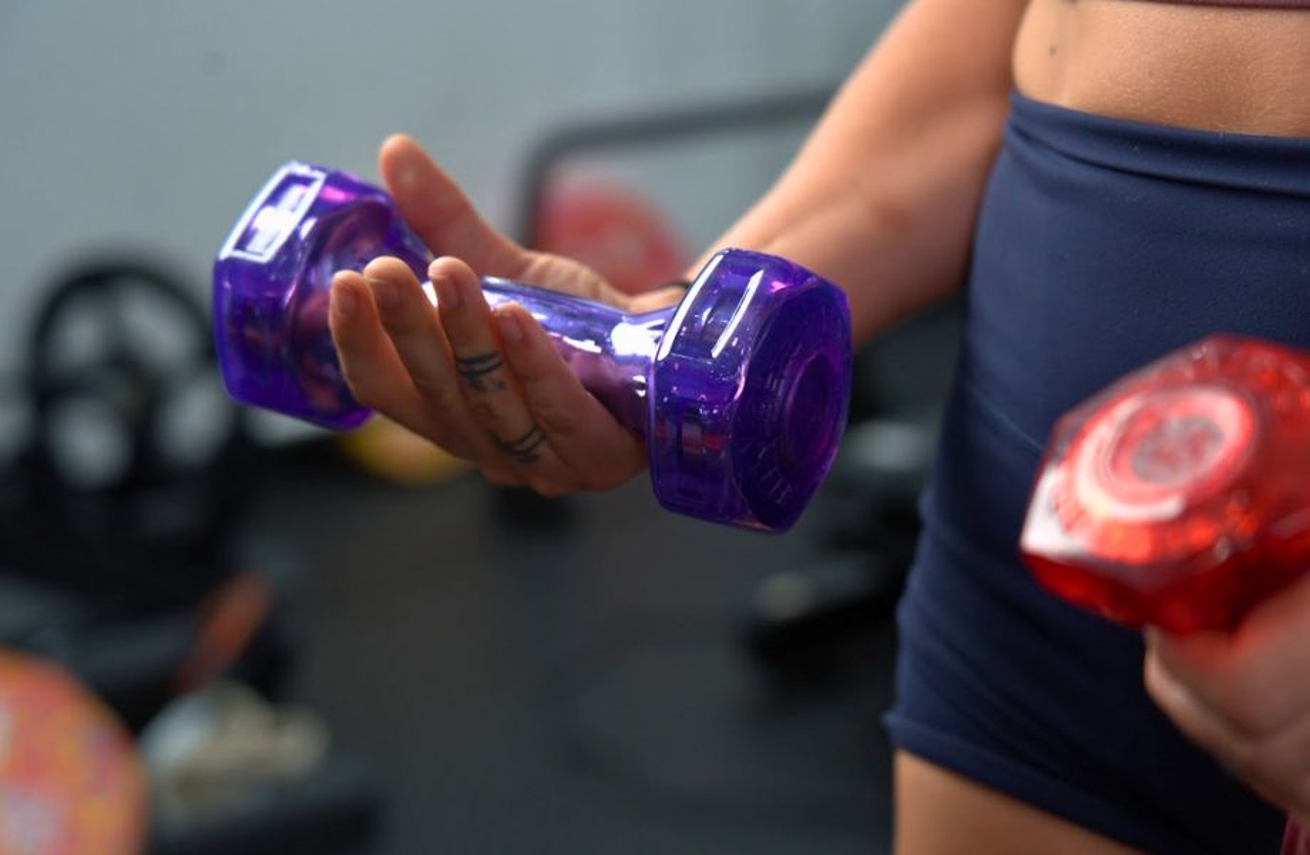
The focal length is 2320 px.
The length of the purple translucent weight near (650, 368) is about 170 millimeters.
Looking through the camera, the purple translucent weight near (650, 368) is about 599 millimeters away.
